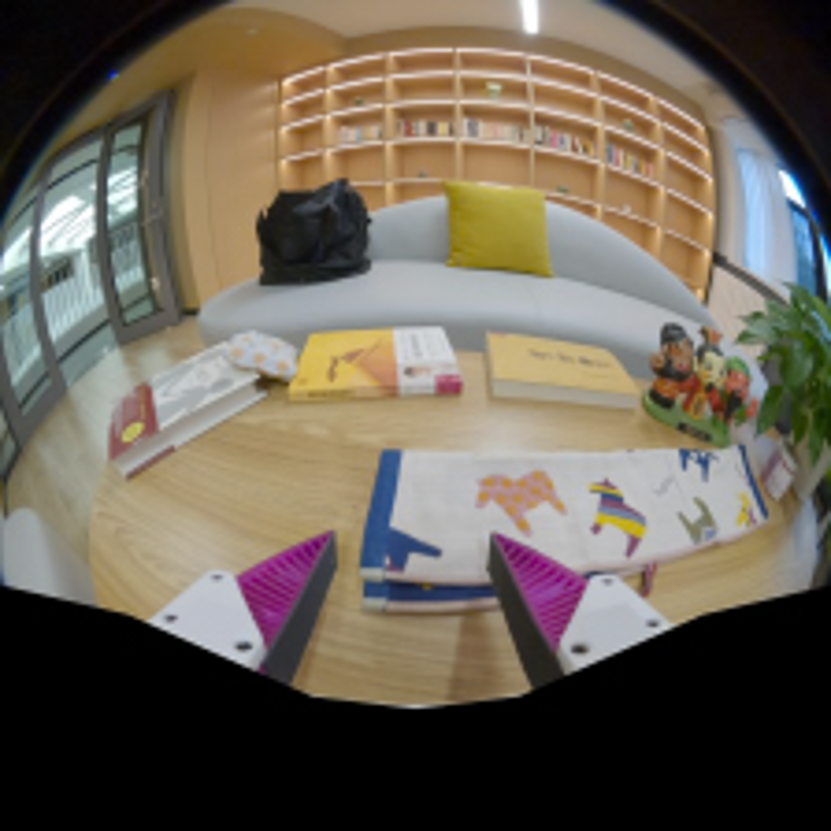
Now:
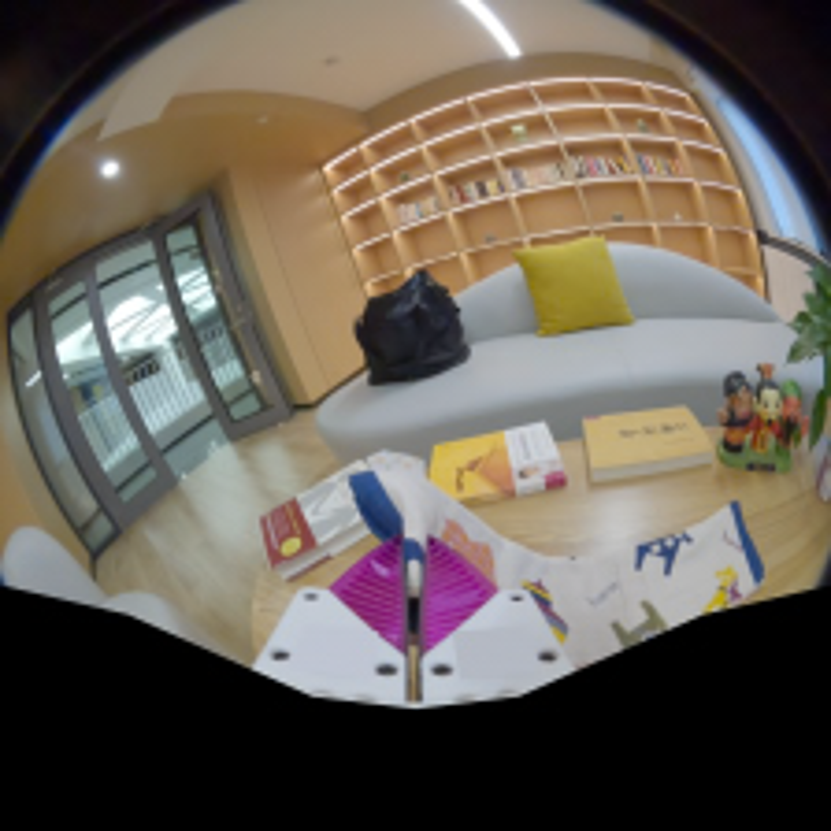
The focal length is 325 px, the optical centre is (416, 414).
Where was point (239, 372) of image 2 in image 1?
[140, 276]
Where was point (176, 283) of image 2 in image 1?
[106, 183]
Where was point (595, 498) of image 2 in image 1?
[496, 414]
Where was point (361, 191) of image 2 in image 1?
[310, 107]
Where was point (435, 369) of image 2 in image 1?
[330, 274]
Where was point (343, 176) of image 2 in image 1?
[298, 91]
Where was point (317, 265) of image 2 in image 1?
[241, 170]
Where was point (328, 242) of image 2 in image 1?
[259, 150]
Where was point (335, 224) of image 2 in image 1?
[272, 134]
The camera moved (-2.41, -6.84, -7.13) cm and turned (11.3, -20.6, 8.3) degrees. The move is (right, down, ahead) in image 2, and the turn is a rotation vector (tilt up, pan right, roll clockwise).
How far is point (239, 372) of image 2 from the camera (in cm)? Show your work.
Match in image 1: (140, 276)
Lens distortion: too large to triangulate
Estimated depth ~ 259.2 cm
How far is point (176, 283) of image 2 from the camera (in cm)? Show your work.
Match in image 1: (106, 183)
Lens distortion: too large to triangulate
Estimated depth ~ 198.8 cm
